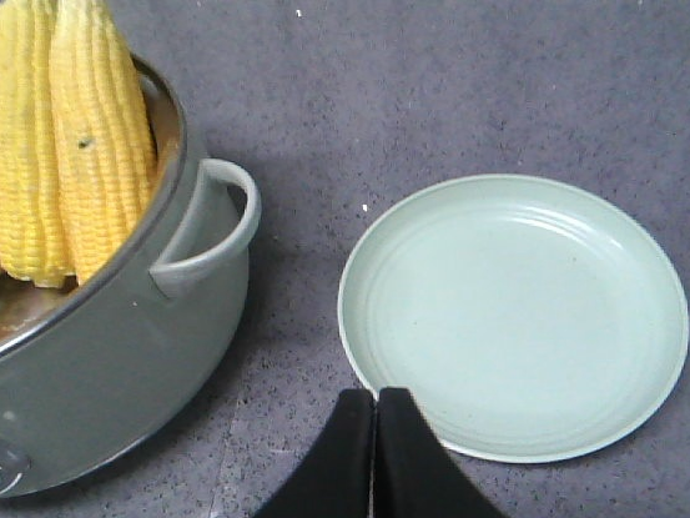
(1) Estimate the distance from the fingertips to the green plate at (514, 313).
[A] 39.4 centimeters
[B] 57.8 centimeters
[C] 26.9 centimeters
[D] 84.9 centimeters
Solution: [C] 26.9 centimeters
